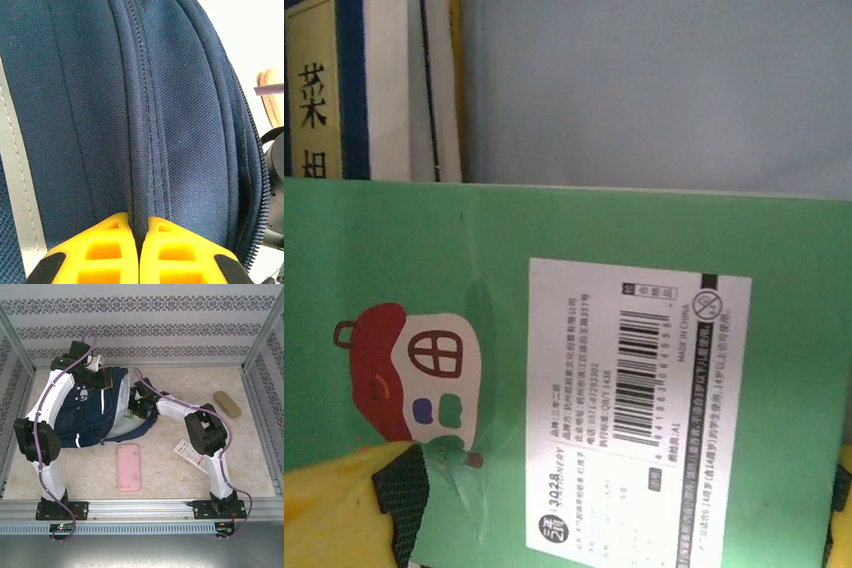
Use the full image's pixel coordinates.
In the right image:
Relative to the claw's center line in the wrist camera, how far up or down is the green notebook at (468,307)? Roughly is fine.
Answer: 1 in up
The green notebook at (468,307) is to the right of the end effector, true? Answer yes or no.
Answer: No
